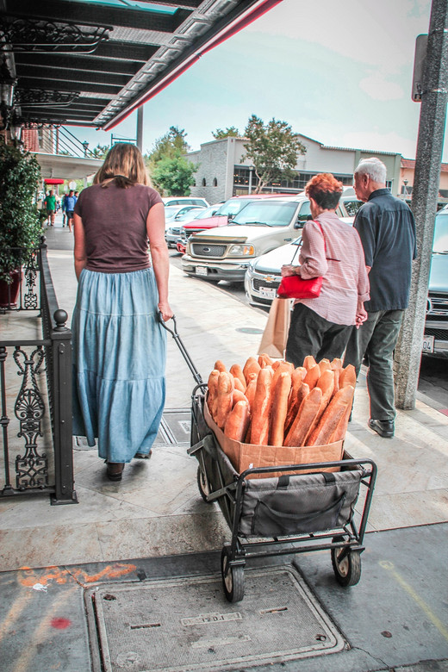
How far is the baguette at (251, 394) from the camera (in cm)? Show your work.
Edges: (256, 373), (250, 409)
True size ~ 18.3 cm
Apparent size = sqrt((256 - 250)**2 + (409 - 373)**2) = 36 px
Focal length ~ 560 px
Depth = focal length * true size / apparent size = 560 * 18.3 / 36 = 284.7 cm
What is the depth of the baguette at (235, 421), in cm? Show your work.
Edges: (243, 400), (232, 440)
True size ~ 19.8 cm
Apparent size = sqrt((243 - 232)**2 + (440 - 400)**2) = 41 px
Depth = focal length * true size / apparent size = 560 * 19.8 / 41 = 270.4 cm
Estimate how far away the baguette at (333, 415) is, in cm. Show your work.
Edges: (352, 386), (315, 446)
True size ~ 33.8 cm
Apparent size = sqrt((352 - 315)**2 + (446 - 386)**2) = 70 px
Depth = focal length * true size / apparent size = 560 * 33.8 / 70 = 270.4 cm
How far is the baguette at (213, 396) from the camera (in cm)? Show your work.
Edges: (216, 369), (212, 417)
True size ~ 25.0 cm
Apparent size = sqrt((216 - 212)**2 + (417 - 369)**2) = 48 px
Depth = focal length * true size / apparent size = 560 * 25.0 / 48 = 291.7 cm
